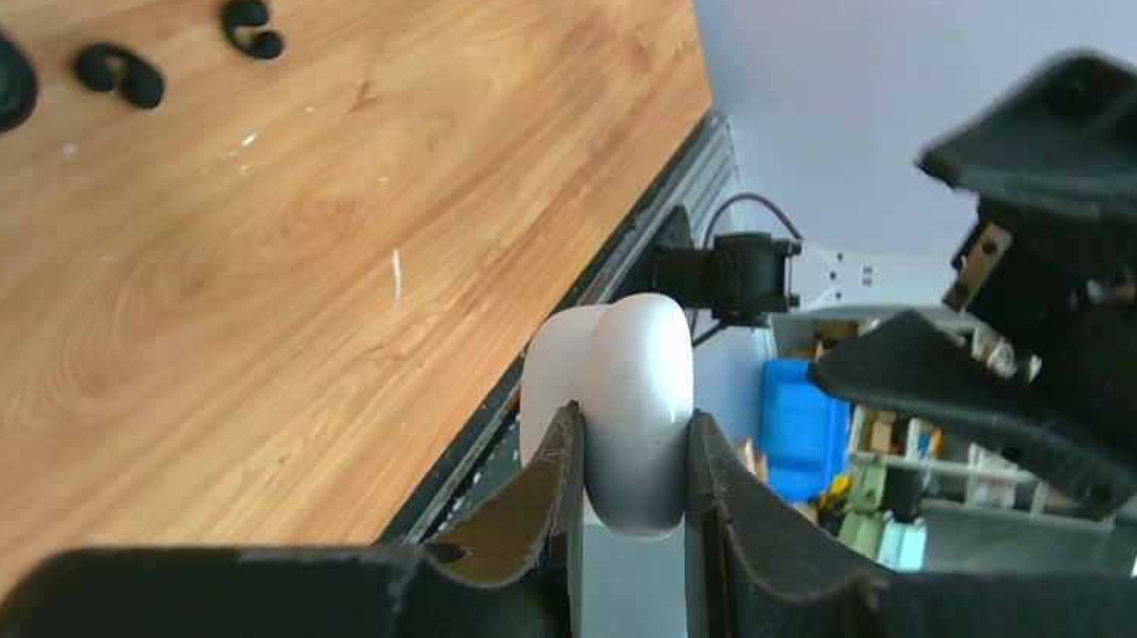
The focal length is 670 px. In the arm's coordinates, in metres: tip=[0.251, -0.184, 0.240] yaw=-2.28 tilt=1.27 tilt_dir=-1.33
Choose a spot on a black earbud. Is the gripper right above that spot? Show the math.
Black earbud: at (139, 82)
Where the gripper would land: (116, 379)
Error right in the image ≈ 0.000 m
Error up in the image ≈ 0.115 m
Image right, in the arm's axes = (cos(yaw), sin(yaw)) = (cos(-2.28), sin(-2.28)) = (-0.651, -0.759)
Image up, in the arm's axes = (-sin(yaw), cos(yaw)) = (0.759, -0.651)
Move = error right × image right + error up × image up = 0.000 × (-0.651, -0.759) + 0.115 × (0.759, -0.651) = (0.087, -0.075) m
New position = tip + move = (0.251, -0.184) + (0.087, -0.075) = (0.338, -0.259) m
Distance to move = √(0.087² + (-0.075)²) = 0.115 m
Lined up (within 0.02 m)? 0.115 ≥ 0.02, so no
